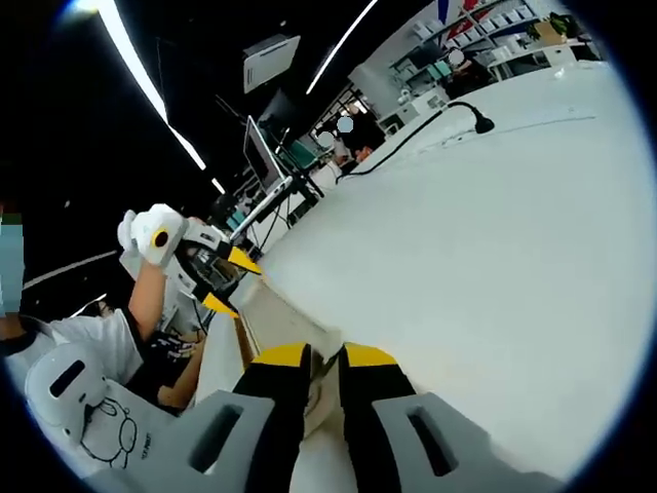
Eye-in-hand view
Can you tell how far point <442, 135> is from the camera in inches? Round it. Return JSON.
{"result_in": 15}

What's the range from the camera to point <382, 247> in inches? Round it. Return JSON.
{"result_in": 9}

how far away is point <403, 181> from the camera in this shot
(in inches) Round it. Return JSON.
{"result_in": 13}

